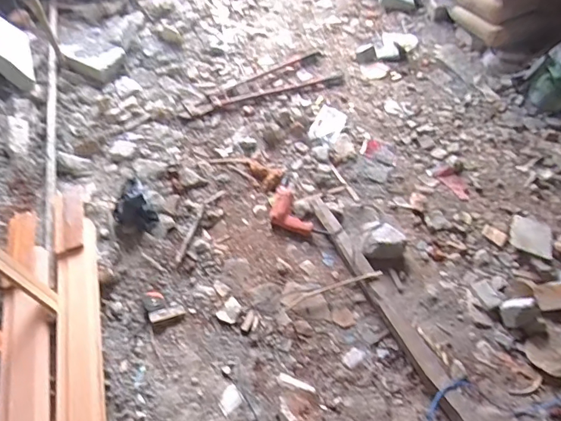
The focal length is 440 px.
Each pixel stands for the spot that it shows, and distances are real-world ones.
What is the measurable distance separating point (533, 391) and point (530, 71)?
1546 millimetres

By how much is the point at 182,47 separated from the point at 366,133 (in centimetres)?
104.0

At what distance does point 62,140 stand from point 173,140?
46.1 centimetres

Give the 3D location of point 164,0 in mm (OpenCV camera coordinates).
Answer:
(-646, -1166, 2453)

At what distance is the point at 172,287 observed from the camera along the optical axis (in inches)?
58.41

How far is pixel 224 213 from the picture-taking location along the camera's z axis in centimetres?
166.0

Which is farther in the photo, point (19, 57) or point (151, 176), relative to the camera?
point (19, 57)

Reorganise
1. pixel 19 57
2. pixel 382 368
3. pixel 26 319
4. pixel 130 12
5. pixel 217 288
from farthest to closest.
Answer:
1. pixel 130 12
2. pixel 19 57
3. pixel 217 288
4. pixel 382 368
5. pixel 26 319

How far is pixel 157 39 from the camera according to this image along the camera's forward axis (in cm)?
225.1

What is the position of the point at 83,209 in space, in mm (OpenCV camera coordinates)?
(-677, -3, 1522)

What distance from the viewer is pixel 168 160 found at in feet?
5.757

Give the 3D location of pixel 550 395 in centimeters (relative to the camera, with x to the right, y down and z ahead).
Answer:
(83.9, 57.5, 134.6)

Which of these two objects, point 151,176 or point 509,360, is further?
point 151,176

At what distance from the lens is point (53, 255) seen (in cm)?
141.2

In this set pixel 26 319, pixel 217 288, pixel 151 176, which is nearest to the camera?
pixel 26 319

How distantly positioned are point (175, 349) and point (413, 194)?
1.093m

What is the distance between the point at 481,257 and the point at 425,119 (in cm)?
73.9

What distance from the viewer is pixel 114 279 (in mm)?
1430

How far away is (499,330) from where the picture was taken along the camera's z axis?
1.466m

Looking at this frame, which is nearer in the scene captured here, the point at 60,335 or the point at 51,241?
the point at 60,335

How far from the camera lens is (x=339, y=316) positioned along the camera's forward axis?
57.28 inches

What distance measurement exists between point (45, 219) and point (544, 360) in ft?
5.720

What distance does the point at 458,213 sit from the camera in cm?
172.8
